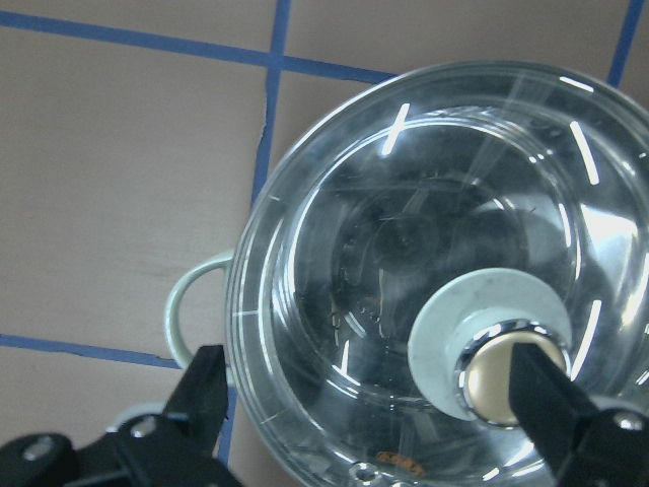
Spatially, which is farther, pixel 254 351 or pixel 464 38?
pixel 464 38

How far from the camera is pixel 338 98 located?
1.114 feet

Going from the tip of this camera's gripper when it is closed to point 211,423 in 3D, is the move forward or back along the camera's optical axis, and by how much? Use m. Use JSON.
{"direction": "back", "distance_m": 0.032}

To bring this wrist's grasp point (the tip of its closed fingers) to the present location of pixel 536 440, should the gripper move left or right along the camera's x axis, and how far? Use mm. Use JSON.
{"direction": "right", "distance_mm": 43}

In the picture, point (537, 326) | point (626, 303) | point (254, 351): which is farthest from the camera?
point (626, 303)

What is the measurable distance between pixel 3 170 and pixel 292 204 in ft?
0.83

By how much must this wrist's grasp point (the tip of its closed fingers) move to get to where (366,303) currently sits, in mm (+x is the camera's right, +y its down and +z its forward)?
(12, 5, 172)

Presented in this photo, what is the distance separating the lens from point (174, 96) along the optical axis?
0.34 m

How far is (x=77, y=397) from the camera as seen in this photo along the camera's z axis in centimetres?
38.4

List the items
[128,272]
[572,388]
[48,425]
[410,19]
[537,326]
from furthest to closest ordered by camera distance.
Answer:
[48,425], [128,272], [410,19], [537,326], [572,388]

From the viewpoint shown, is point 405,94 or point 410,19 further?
point 410,19

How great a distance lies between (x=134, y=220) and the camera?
1.164 feet

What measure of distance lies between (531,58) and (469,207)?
0.394 feet

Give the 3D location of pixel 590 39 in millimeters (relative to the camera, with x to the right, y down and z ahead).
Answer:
(183, -144, 335)

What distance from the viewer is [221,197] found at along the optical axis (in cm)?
35.2

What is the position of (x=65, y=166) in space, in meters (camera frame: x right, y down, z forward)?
(-0.195, -0.055, 0.346)

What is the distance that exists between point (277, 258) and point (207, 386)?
0.12 meters

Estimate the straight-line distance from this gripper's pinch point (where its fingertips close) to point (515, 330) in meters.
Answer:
0.06

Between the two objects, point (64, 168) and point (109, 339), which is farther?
point (109, 339)

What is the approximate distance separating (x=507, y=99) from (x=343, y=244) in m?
0.14

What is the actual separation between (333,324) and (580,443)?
0.733ft

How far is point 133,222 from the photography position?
0.35 m

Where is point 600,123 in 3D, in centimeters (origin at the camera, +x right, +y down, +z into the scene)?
(12.8, -5.7, 22.6)

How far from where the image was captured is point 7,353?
1.228 feet

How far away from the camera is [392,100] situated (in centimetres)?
21.8

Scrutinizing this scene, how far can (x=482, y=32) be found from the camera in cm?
33.3

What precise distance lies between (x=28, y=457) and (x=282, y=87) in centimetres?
29.1
